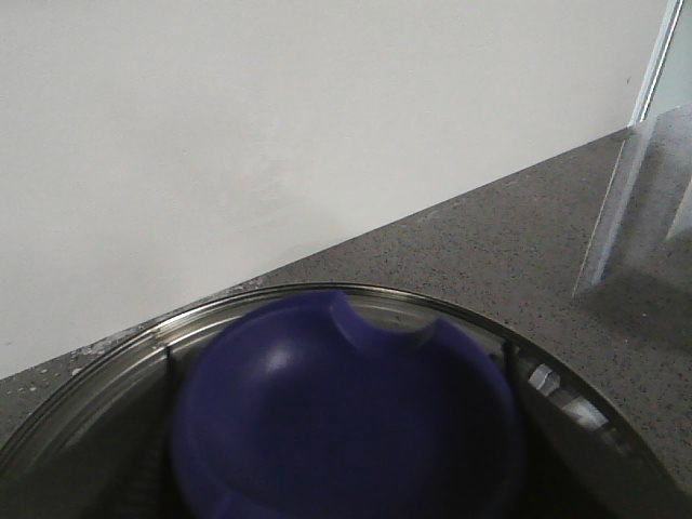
Camera distance of the surface at x=262, y=127? Answer in mm. Roughly is fine. Answer: 380 millimetres
Camera distance of the surface at x=241, y=355? Answer in mm. Roughly is fine. Answer: 110 millimetres
Camera distance of the surface at x=597, y=290? Answer in mm. Roughly is fine. Answer: 440 millimetres
Camera distance of the surface at x=28, y=197? Answer in mm. Roughly is fine. Answer: 310 millimetres
Camera distance of the surface at x=310, y=409? Answer in mm. Roughly is fine. Answer: 107 millimetres
Camera distance of the surface at x=41, y=479? Answer in mm. Roughly is fine. Answer: 68 millimetres
What is the depth value of the surface at x=269, y=150? Answer in mm. Roughly is fine. Answer: 393 millimetres
Find the real distance, not the image one, between the surface at x=262, y=127 and the surface at x=41, y=479. Answer in mm. Roughly is fine. Answer: 331 millimetres
